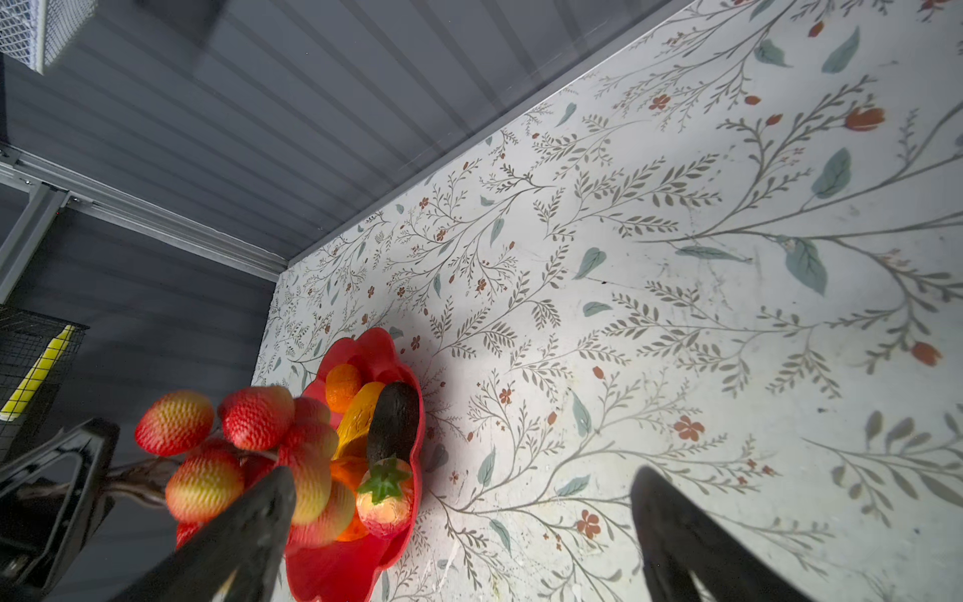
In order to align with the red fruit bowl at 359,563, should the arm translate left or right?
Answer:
left
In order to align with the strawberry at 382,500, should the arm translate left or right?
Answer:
left
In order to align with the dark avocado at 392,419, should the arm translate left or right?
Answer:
left
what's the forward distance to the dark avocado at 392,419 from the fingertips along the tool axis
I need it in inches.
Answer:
6.9 in
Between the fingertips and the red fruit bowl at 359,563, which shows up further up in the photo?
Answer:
the fingertips
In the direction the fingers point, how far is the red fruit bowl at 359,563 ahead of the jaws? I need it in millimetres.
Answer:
116 mm
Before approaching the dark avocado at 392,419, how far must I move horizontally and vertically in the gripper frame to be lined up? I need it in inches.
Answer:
left: 2.6 in, then down: 6.2 in
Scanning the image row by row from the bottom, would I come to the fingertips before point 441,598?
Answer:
no
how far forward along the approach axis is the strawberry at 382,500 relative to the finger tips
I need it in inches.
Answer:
4.3 in
